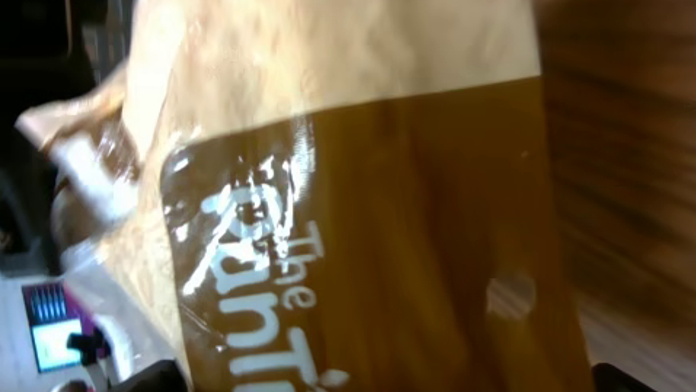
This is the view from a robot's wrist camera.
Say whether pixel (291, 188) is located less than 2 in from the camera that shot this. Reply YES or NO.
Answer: NO.
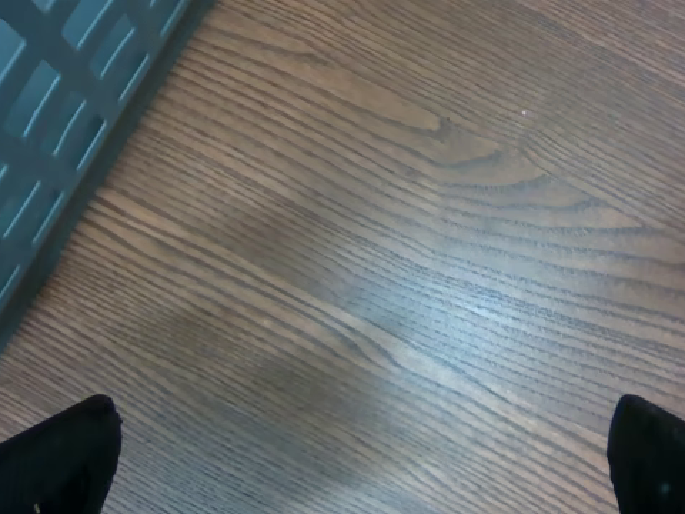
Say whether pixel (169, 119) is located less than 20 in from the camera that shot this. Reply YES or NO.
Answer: YES.
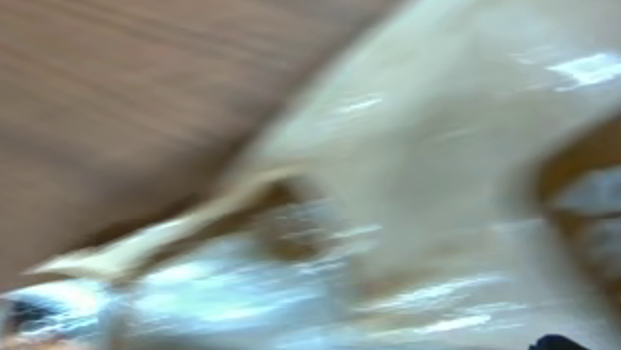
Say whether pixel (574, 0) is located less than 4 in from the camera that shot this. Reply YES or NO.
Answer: NO.
